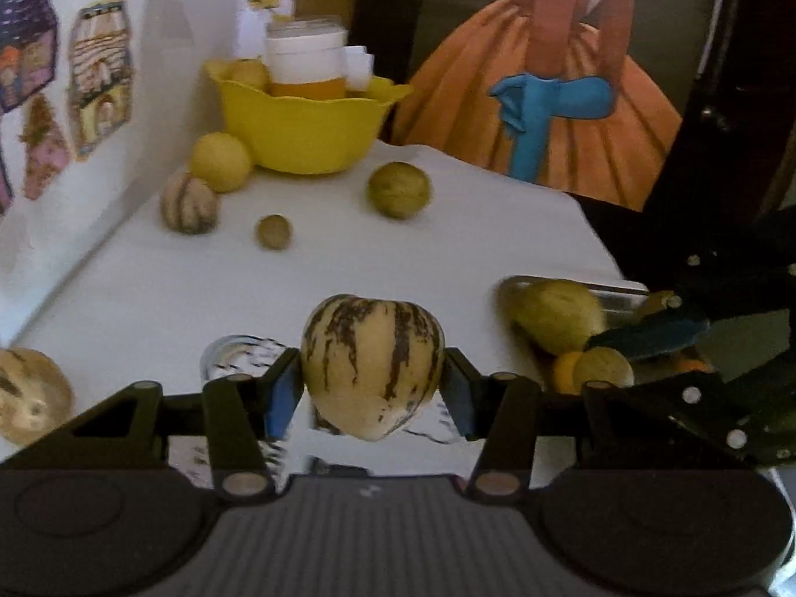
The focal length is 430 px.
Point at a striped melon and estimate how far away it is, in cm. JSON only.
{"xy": [372, 356], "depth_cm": 13.2}
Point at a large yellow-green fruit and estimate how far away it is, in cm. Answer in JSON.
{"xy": [556, 311], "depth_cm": 26.4}
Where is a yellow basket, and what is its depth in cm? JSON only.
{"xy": [294, 135], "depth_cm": 38.9}
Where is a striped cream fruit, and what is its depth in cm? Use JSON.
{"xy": [187, 201], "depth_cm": 31.1}
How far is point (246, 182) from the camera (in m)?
0.416
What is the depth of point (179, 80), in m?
0.362
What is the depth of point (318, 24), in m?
0.379
